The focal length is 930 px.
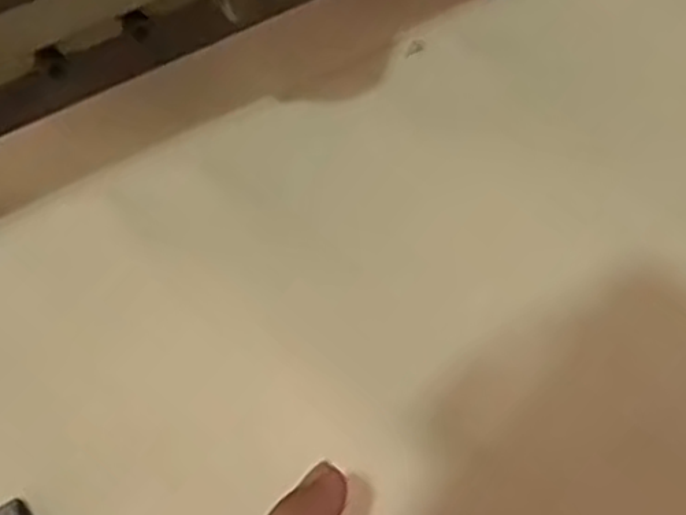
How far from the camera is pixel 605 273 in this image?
330 millimetres

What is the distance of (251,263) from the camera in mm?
347

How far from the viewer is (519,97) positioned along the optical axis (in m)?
0.391

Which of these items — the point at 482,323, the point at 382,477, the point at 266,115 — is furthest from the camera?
the point at 266,115

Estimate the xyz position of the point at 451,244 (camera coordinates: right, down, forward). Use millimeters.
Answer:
(40, -5, 344)

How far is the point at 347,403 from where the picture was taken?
308 millimetres

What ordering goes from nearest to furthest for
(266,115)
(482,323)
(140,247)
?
(482,323) → (140,247) → (266,115)

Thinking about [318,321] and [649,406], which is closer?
[649,406]

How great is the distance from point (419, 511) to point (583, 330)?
85mm

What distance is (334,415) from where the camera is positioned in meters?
0.306

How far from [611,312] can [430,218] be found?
0.076 meters

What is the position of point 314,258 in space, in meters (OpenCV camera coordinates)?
(-0.011, 0.000, 0.346)

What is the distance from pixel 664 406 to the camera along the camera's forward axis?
291 mm

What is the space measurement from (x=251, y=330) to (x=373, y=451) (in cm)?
6.6

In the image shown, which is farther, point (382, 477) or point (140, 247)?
point (140, 247)

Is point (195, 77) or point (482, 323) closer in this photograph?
point (482, 323)

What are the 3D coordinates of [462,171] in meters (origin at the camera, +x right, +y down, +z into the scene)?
(0.047, -0.033, 0.366)

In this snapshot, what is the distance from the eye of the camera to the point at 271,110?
1.290 feet

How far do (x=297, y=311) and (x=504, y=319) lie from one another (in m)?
0.073

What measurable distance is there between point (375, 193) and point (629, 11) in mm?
153

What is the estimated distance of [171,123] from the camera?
0.398 metres

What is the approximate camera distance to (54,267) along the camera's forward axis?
35.5 cm

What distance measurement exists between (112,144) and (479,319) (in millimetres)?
175
